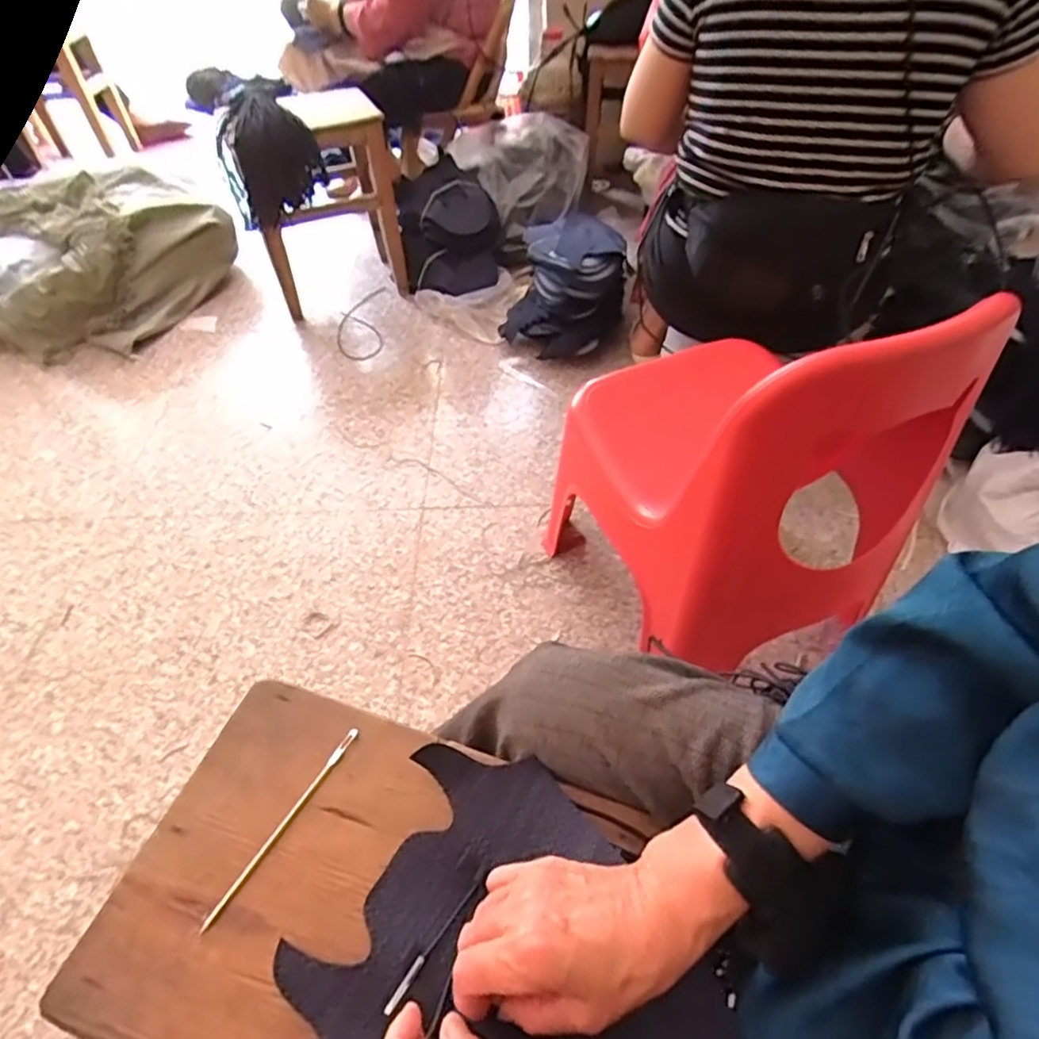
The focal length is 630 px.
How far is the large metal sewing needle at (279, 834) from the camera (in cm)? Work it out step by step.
Edge pixels: (357, 729), (201, 934)
Real size: about 17.9 cm
Size in pixels = sqrt((357 - 201)^2 + (934 - 729)^2) = 258 px
Distance = focal length * real size / size in pixels = 630 * 17.9 / 258 = 43.7 cm
